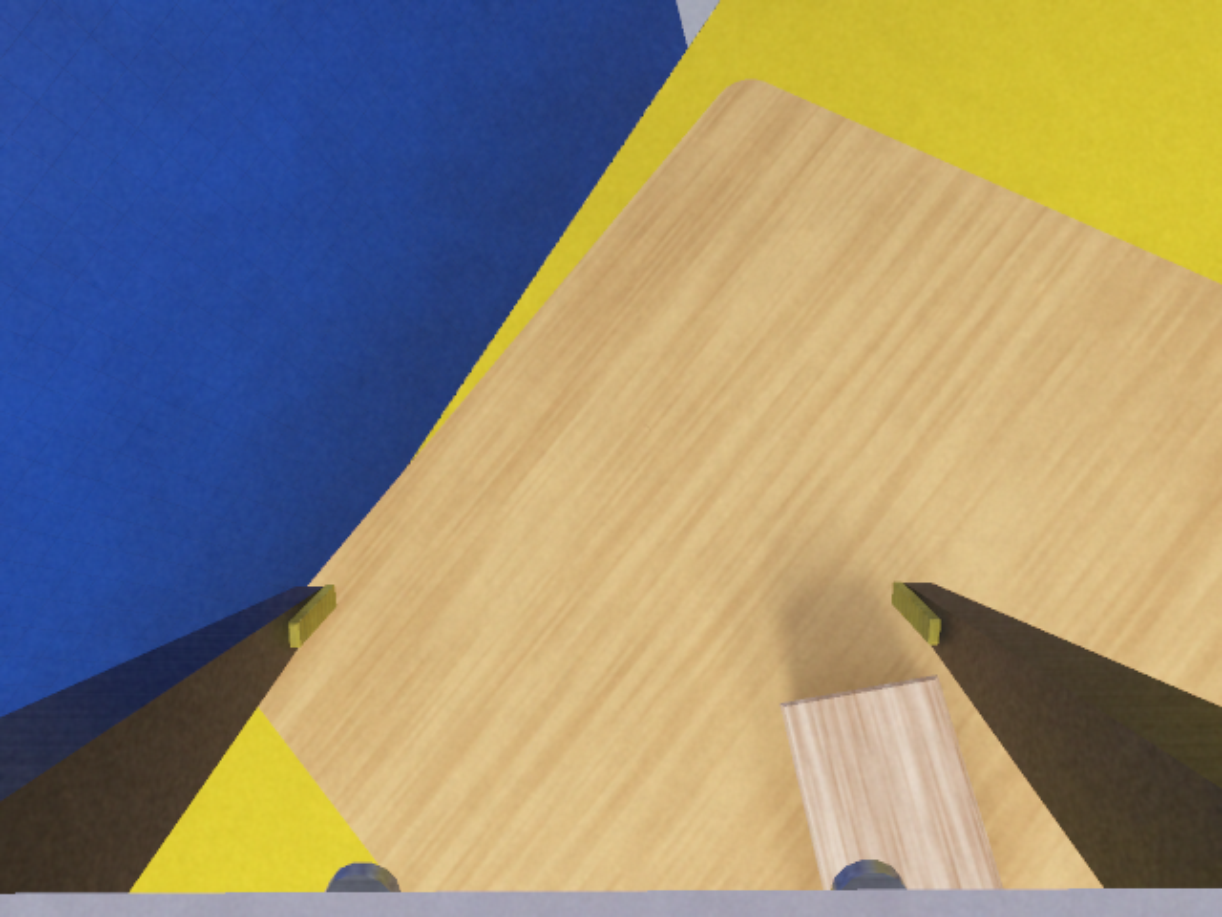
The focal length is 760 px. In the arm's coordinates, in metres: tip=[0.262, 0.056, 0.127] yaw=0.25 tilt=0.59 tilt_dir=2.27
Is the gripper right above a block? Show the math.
Block: pixel (888, 786)
Where the gripper would land: (735, 654)
Error right in the picture ≈ 0.049 m
Error up in the picture ≈ -0.041 m
Picture right, in the arm's axes = (cos(yaw), sin(yaw)) = (cos(0.25), sin(0.25)) = (0.969, 0.247)
Picture up, in the arm's axes = (-sin(yaw), cos(yaw)) = (-0.247, 0.969)
Move = error right * picture right + error up * picture up = 0.049 * (0.969, 0.247) + (-0.041) * (-0.247, 0.969) = (0.058, -0.028) m
Target = tip + move = (0.262, 0.056) + (0.058, -0.028) = (0.320, 0.028) m
Length of the move = sqrt(0.058^2 + (-0.028)^2) = 0.064 m
Lined up (within 0.02 m)? 0.064 >= 0.02, so no
